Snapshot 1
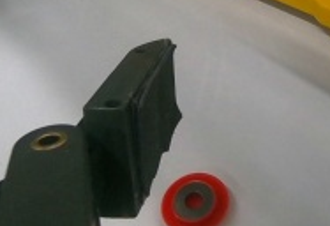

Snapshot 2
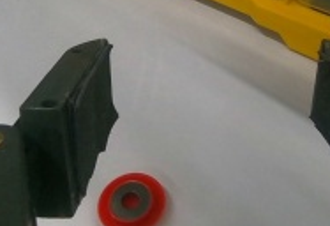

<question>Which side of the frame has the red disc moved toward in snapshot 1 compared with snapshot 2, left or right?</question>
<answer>Right</answer>
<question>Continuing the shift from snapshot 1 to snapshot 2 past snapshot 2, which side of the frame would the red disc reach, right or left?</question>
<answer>Left</answer>
